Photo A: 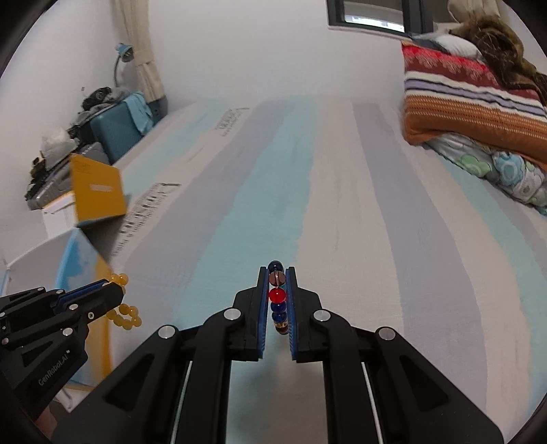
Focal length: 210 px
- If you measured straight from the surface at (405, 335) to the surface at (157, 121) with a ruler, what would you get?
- 142.6 cm
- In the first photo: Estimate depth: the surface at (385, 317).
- 22.3 cm
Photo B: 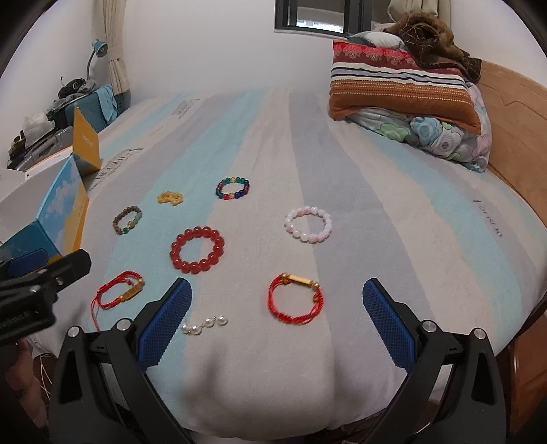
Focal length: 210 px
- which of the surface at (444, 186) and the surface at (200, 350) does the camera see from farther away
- the surface at (444, 186)
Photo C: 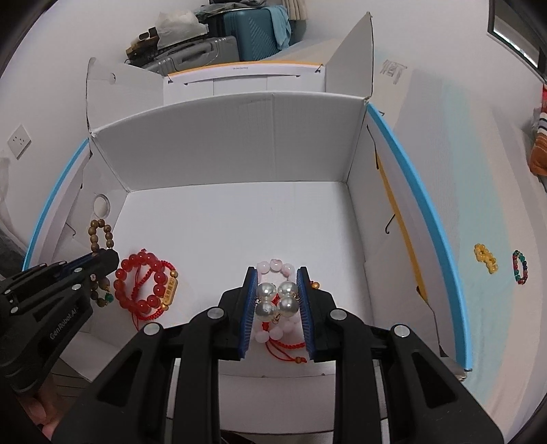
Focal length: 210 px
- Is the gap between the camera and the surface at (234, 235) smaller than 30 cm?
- yep
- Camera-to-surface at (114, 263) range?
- 13.3 cm
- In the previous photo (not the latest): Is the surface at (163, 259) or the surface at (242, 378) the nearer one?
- the surface at (242, 378)
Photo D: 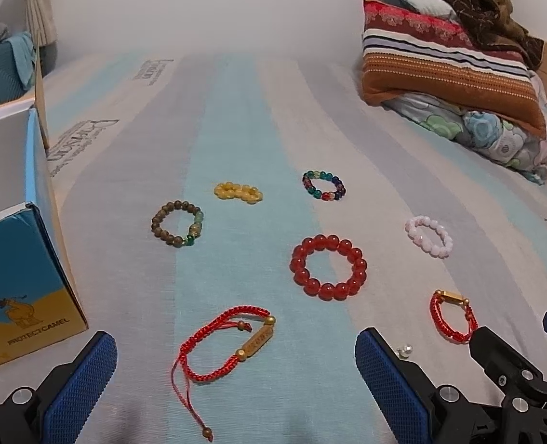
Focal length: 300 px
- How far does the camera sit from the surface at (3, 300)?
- 11.8 cm
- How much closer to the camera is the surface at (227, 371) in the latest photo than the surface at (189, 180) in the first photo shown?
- 33.0 cm
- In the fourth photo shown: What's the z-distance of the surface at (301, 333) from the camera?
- 21.6 cm
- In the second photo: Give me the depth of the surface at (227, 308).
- 20.9 cm
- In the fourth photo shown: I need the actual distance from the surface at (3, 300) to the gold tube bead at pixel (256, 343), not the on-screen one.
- 17.5 cm
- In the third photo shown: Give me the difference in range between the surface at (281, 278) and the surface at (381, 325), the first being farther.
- 4.3 cm
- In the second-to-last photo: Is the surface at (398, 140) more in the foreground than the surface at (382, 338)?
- nope
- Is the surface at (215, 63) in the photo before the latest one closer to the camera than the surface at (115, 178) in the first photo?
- nope
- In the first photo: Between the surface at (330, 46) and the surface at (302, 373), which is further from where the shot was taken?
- the surface at (330, 46)
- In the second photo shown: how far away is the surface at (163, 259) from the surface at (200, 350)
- 13.3 cm
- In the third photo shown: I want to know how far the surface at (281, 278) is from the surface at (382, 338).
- 13.6 cm
